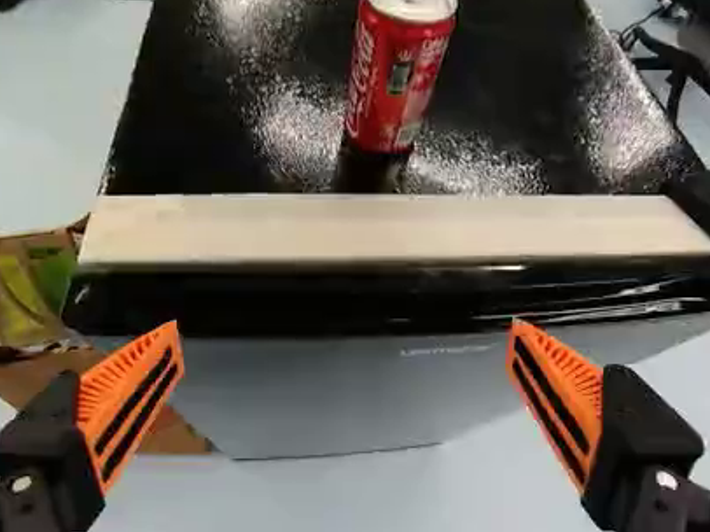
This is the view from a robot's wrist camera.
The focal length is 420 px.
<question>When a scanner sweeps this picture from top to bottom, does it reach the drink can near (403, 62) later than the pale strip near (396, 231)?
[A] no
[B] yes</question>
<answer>[A] no</answer>
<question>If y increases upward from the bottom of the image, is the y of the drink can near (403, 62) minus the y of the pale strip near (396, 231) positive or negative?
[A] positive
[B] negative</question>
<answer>[A] positive</answer>
